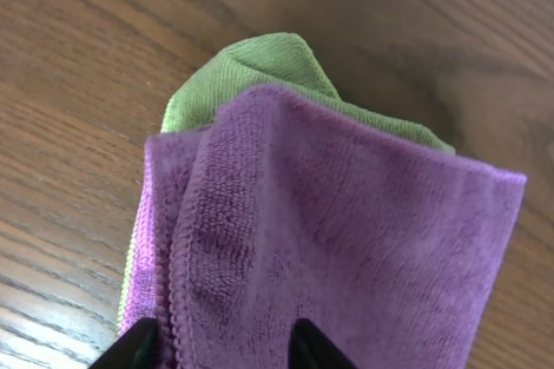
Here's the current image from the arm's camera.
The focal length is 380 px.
Exercise: find the lateral displacement from the fingertips to the purple cloth near (316, 219). Answer in centimetres.
Right: 4.1 cm

Tell me how far into the scene the purple cloth near (316, 219) sits, measured from the camera. Answer in centimetres.
16.3 cm

